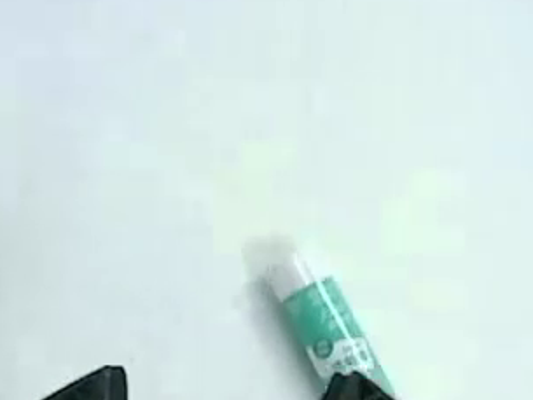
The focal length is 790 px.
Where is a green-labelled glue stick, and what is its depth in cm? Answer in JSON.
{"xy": [322, 320], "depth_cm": 26.9}
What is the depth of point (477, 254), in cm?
30.1
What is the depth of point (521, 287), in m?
0.30
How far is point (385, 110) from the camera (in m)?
0.32
